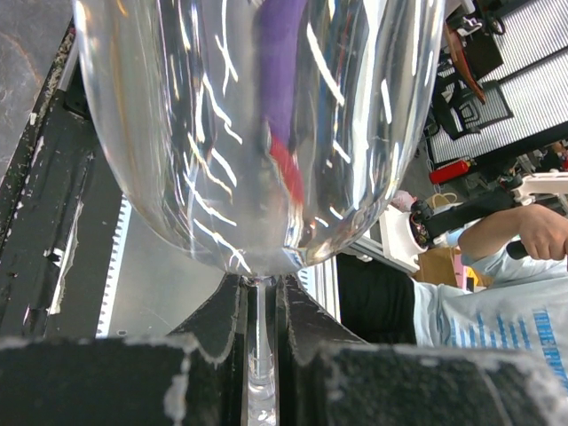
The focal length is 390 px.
[request] Could you estimate how far pixel (237, 65) is from the camera (cm)? Round it.
[reply] ~7 centimetres
[request] what is distance of pixel (414, 337) to the camera
Answer in cm. Round it.
[reply] ~106 centimetres
[request] How much distance separates the camera from pixel (257, 49) (cm)? Round it.
[reply] ~7 centimetres
